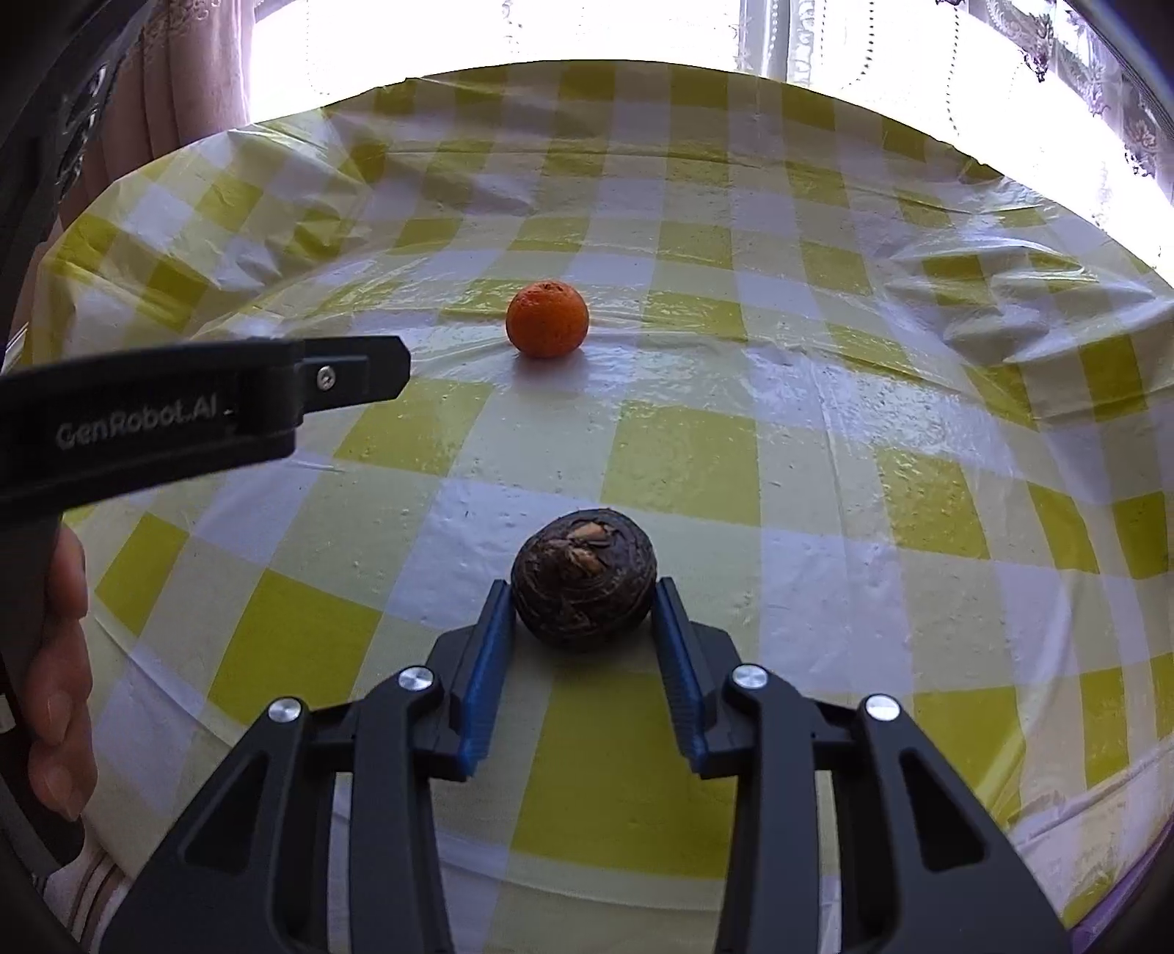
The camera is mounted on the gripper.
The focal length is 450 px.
Prompt: Teleop here, how wide is the dark fruit seen at column 583, row 577 so I can set the jaws in mm?
Response: 39 millimeters

Prompt: What distance separates the dark fruit seen at column 583, row 577 from the camera in mm?
Response: 109 millimeters

